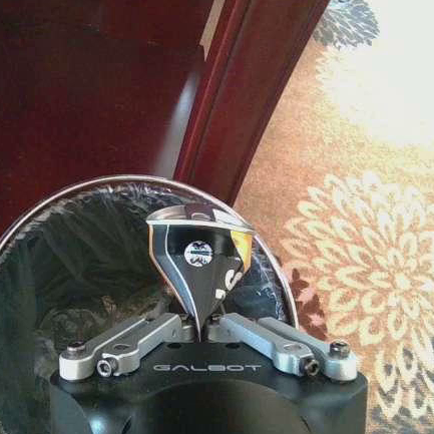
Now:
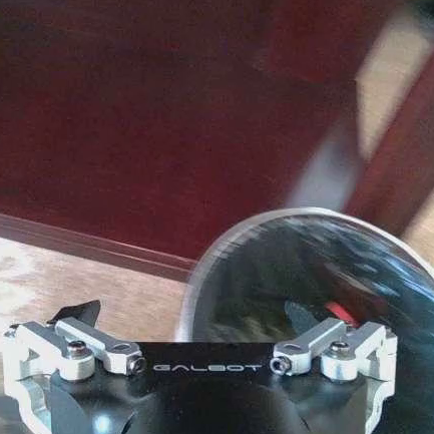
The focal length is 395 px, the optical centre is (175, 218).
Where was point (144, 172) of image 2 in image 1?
out of view
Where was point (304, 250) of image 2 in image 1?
[131, 221]
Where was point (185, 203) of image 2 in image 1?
[21, 183]
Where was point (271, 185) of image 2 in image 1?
[118, 156]
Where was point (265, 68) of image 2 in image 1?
[109, 32]
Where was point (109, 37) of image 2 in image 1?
out of view
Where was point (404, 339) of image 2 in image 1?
[236, 301]
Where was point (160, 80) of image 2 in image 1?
out of view
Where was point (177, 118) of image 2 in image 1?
[10, 87]
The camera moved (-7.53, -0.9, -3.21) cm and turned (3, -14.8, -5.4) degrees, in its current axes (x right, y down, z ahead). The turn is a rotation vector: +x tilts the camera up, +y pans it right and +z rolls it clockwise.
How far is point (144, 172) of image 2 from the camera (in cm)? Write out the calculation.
Match in image 1: out of view, so can't triangulate
Estimated depth ≈ 60.9 cm
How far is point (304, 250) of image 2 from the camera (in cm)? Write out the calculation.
Match in image 1: (131, 221)
Lens distortion: small
With the camera's turn undone = (131, 221) rotated by (-3, 14.8, 5.4) degrees = (232, 243)
Disparity in x = 232 - 304 = -72 px
Pixels from centre = 232 - 175 = 57 px
Depth = (focal length × move right - pixels from centre × move ahead) / disparity = (395 × (-7.53) - 57 × (-3.21)) / (-72) = (-2974.35 - (-182.97)) / (-72) = -2791.38 / (-72) = 38.8 cm
